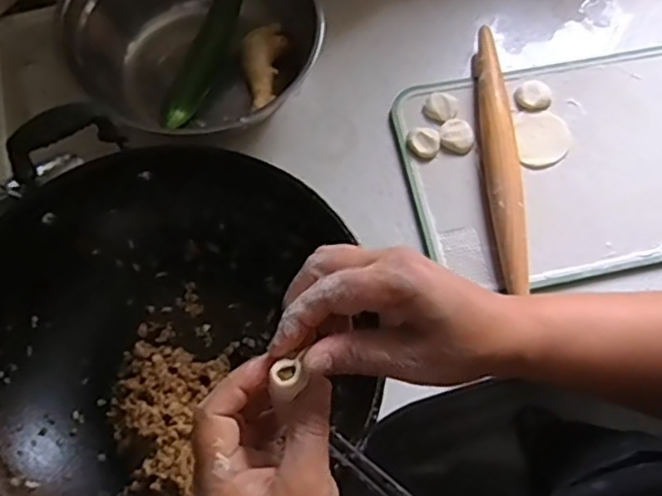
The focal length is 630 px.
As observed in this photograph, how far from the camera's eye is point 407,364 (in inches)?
12.31

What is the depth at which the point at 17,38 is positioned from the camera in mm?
707

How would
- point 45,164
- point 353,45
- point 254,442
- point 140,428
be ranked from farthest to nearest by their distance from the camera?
point 353,45
point 45,164
point 140,428
point 254,442

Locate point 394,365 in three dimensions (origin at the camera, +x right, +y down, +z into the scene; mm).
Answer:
(32, 59, 313)

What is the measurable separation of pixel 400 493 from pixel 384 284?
0.624 feet

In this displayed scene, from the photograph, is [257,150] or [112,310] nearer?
[112,310]

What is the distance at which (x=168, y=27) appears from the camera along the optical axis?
73.2 centimetres

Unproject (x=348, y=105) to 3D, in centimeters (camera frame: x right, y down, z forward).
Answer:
(2.0, -16.1, 71.6)

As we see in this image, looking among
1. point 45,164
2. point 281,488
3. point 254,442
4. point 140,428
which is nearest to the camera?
point 281,488

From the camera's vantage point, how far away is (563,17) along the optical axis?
76.2 cm

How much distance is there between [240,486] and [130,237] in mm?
369

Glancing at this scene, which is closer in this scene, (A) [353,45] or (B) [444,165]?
(B) [444,165]

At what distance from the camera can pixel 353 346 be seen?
1.037 feet

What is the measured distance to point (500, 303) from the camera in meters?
0.337

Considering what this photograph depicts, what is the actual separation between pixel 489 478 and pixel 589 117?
1091mm

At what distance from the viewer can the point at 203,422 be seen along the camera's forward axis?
0.314 m

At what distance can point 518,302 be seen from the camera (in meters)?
0.342

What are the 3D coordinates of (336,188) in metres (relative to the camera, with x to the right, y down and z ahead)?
(0.007, -0.064, 0.674)

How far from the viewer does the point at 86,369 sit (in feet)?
1.983

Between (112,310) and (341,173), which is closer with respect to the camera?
(112,310)

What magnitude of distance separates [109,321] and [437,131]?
1.260 ft

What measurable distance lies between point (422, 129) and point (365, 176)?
3.23 inches

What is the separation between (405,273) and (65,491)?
0.390 meters
